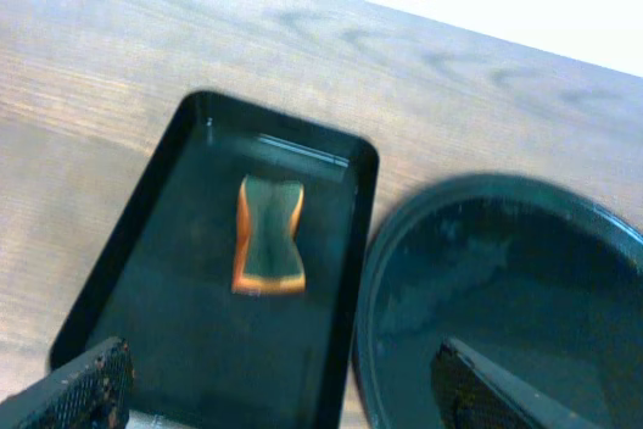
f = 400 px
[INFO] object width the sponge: 1.9 inches
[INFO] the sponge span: 3.8 inches
